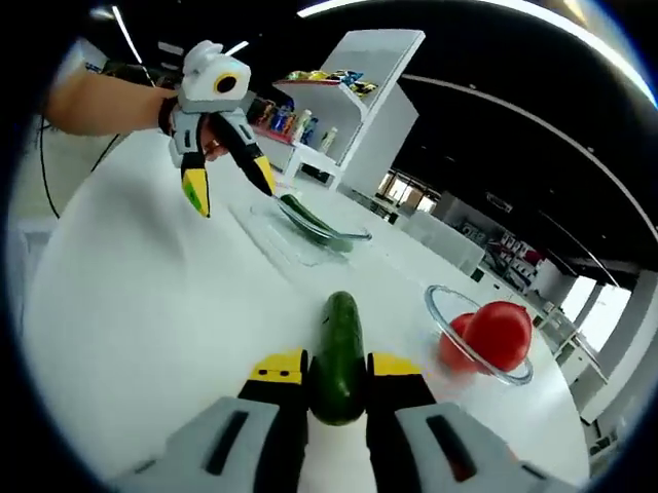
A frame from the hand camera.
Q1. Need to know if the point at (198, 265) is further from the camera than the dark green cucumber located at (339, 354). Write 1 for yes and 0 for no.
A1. 1

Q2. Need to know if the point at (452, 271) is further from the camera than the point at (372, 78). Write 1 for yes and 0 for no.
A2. 0

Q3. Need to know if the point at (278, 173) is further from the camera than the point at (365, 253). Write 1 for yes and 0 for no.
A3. 1

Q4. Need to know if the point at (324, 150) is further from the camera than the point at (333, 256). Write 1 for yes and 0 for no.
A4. 1

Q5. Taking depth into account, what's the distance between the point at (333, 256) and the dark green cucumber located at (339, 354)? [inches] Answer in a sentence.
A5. Measured in 3D, the distance from the point at (333, 256) to the dark green cucumber located at (339, 354) is 10.2 in.

